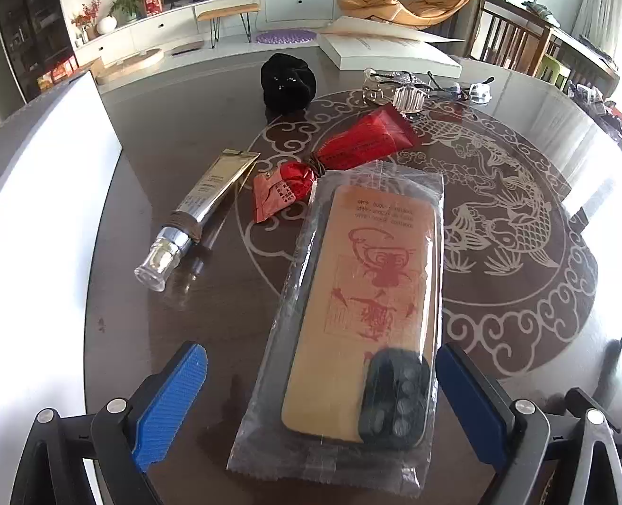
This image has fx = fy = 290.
From the camera's viewpoint, is the small red packet at [281, 189] closer in than the black pouch at [288, 82]? (yes/no)
Answer: yes
Which sits further from the lens, the red tube at [363, 139] or the white flat box at [387, 52]?
Answer: the white flat box
Which sits closer to the camera, the surface at [468, 423] or the silver-gold tube at [198, 215], in this frame?
Answer: the surface at [468, 423]
Please report how much more distance separates the camera from the surface at [121, 69] than from the surface at [430, 126].
Answer: 135.2 centimetres
